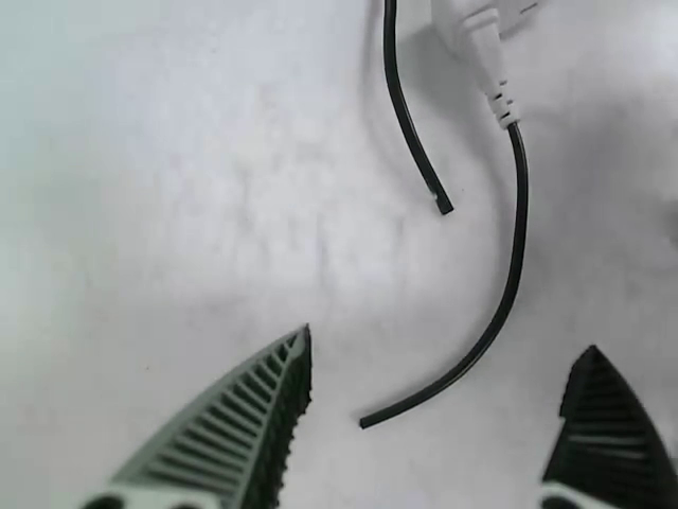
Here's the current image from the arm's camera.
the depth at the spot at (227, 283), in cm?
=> 17.7 cm
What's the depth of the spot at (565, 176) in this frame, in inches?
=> 6.9 in
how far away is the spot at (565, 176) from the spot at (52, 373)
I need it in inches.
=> 7.9 in
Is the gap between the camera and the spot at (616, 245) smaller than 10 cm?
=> no
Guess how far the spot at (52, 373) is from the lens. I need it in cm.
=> 17.4 cm
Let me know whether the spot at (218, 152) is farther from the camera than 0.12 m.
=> yes
